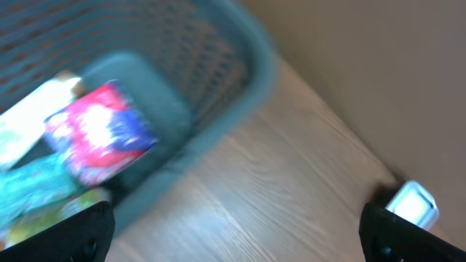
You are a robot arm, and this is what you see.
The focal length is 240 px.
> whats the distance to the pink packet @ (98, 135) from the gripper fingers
335 millimetres
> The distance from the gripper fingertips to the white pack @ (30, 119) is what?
423 millimetres
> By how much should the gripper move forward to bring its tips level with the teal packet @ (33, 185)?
203 millimetres
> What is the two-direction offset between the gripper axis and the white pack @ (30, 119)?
left 320 millimetres, then down 72 millimetres
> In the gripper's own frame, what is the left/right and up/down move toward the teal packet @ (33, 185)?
left 295 millimetres, then down 150 millimetres
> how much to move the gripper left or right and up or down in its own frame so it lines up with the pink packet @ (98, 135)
left 206 millimetres, then down 90 millimetres
